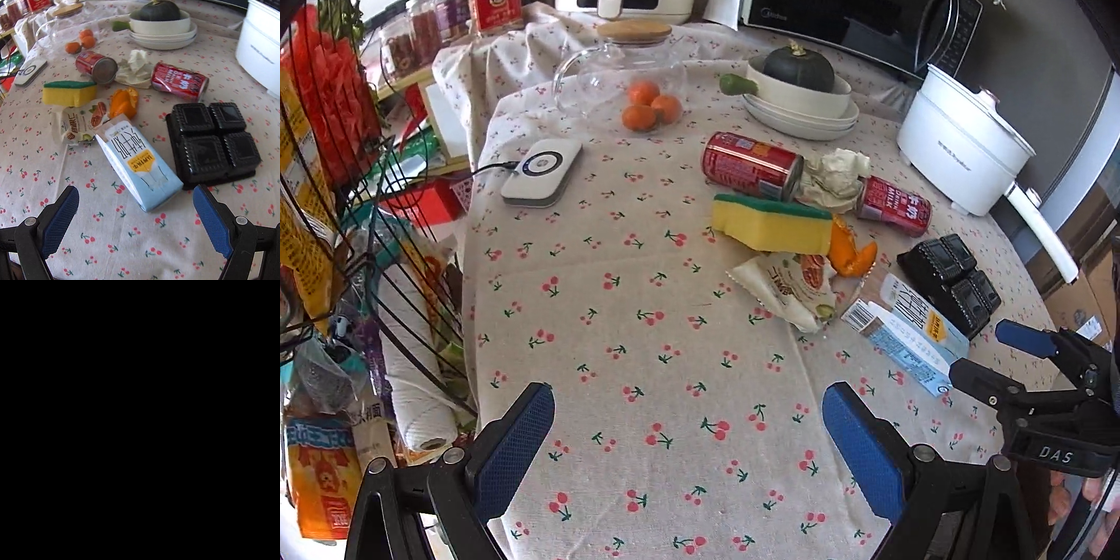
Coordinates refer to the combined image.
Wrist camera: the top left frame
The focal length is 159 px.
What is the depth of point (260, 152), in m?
0.19
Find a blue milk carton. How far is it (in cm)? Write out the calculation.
Pixel: (139, 166)
Edges: (118, 174), (153, 149)
Size in the image = √((153 - 118)² + (174 - 149)²) = 43 px
Physical size ≈ 4.7 cm
Depth = focal length · physical size / size in the image = 159 · 4.7 / 43 = 17.4 cm
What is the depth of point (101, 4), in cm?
34.5
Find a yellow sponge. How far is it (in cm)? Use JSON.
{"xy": [69, 93], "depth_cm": 20.2}
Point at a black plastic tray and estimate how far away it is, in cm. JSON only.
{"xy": [213, 143], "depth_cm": 16.7}
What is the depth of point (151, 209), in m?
0.14
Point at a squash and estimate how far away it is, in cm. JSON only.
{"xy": [159, 12], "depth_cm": 27.1}
